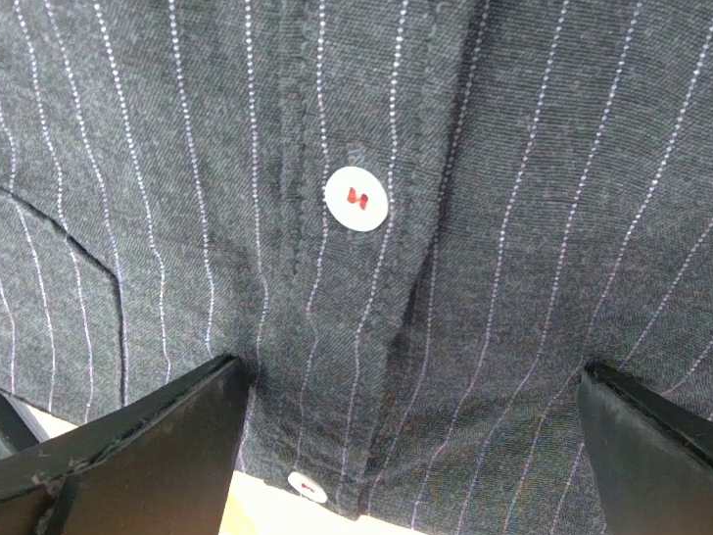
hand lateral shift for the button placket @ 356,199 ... Left by 11 mm
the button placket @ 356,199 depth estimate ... 116 mm
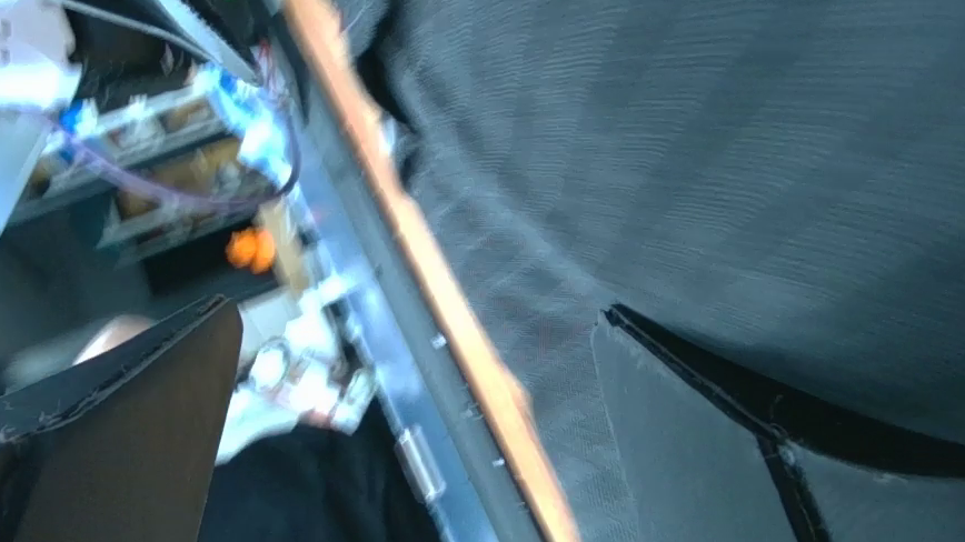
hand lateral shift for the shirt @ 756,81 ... Right by 45 mm
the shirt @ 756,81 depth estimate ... 95 mm
